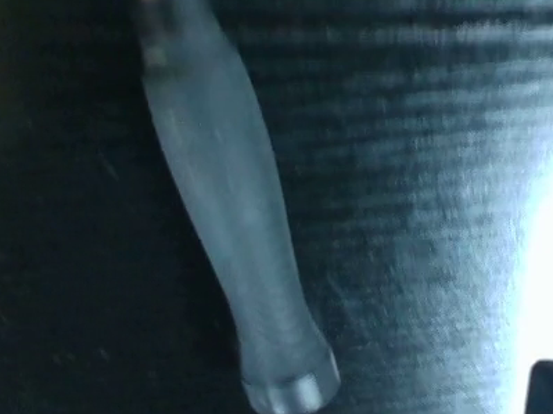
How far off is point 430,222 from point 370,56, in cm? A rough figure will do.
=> 4 centimetres
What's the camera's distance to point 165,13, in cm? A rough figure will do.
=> 17 centimetres
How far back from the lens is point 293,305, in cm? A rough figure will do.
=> 18 centimetres
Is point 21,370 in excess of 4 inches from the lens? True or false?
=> true
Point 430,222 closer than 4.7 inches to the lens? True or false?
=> false
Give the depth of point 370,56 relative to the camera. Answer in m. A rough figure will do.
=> 0.18 metres
